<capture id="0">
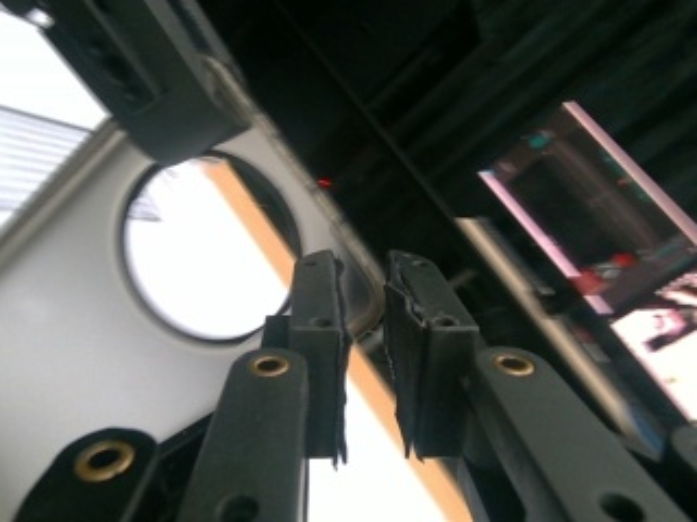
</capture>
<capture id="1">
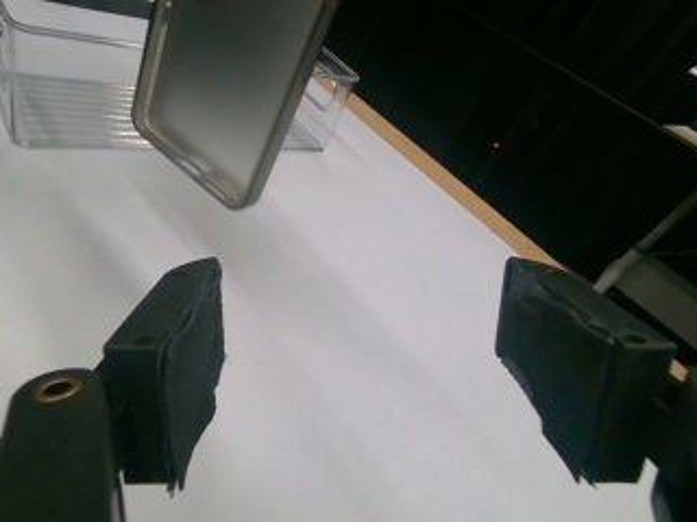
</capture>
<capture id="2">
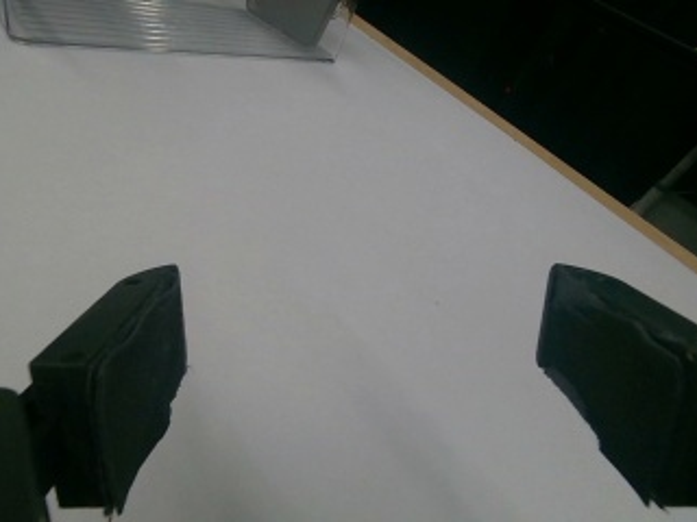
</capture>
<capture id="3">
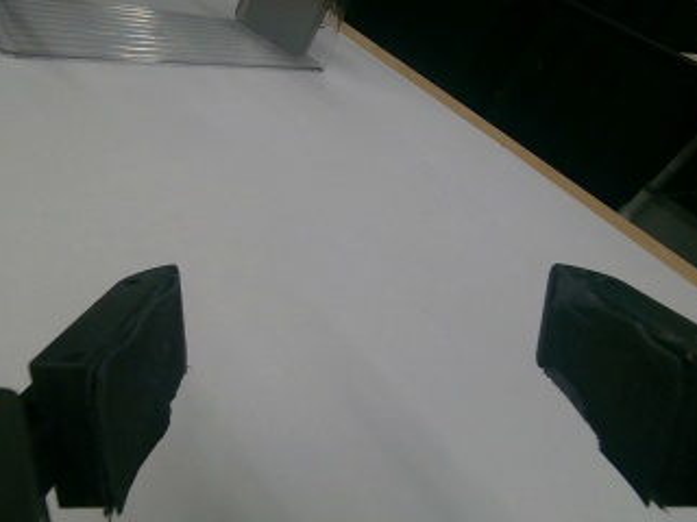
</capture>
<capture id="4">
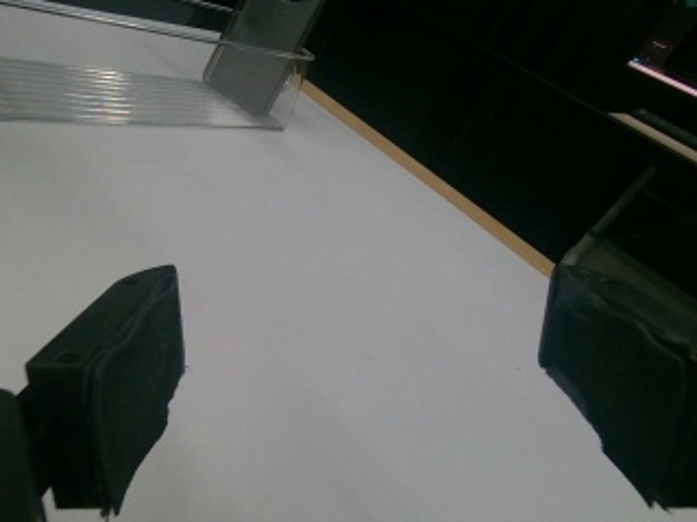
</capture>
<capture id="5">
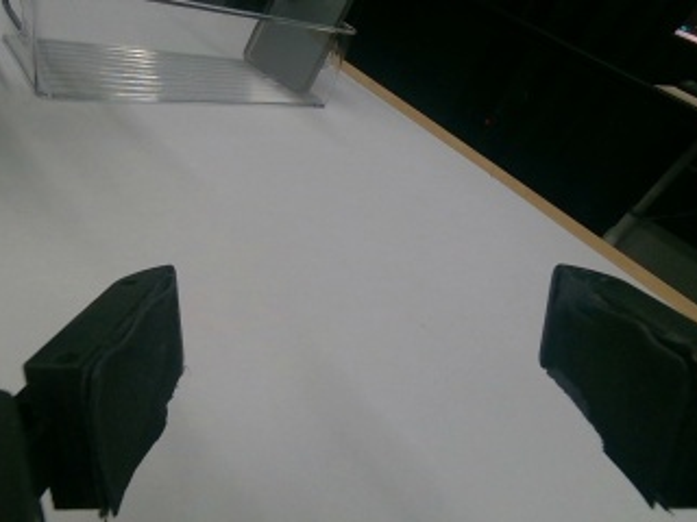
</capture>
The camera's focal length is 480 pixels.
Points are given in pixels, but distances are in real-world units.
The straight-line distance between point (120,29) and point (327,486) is 1 foot.
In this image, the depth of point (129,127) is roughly 1 foot.
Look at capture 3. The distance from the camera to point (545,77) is 5 feet.
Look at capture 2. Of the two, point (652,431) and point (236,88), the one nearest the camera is point (652,431).
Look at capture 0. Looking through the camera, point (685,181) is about 5 feet away.
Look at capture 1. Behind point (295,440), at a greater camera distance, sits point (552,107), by 5 feet.
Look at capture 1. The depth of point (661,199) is 6 feet.
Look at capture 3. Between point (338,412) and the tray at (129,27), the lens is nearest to point (338,412).
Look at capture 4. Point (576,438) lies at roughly 1 foot from the camera.
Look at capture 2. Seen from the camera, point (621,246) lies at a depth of 1 foot.
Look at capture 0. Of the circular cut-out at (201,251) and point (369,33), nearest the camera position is the circular cut-out at (201,251).
